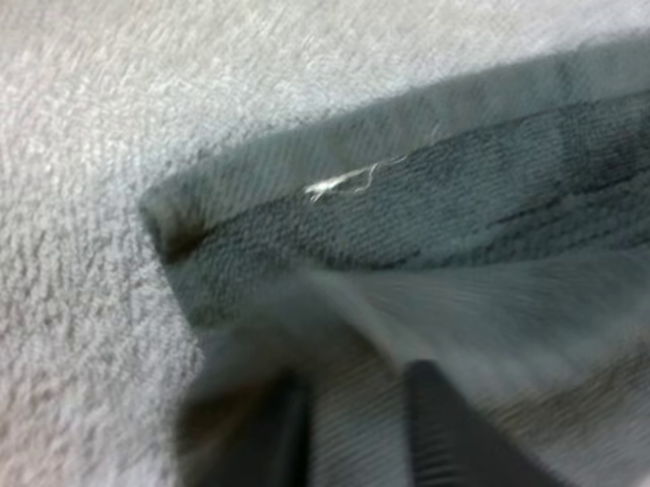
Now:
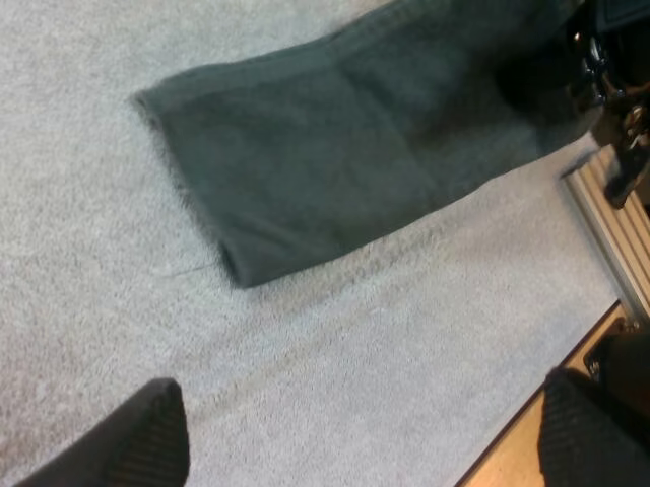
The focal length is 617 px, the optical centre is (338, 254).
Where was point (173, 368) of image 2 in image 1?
out of view
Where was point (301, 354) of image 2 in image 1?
out of view
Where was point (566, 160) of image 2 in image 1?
out of view
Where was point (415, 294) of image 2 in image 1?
out of view
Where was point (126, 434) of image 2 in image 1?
on the gripper
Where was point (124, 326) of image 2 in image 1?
out of view
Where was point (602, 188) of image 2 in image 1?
out of view
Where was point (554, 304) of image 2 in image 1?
out of view
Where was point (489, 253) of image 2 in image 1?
out of view
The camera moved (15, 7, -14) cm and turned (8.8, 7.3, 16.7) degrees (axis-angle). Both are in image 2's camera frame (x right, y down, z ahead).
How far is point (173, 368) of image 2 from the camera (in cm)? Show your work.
Match in image 1: out of view, so can't triangulate
Depth by eye ≈ 31.6 cm
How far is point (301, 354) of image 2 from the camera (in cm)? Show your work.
Match in image 1: out of view, so can't triangulate
Depth by eye ≈ 36.1 cm
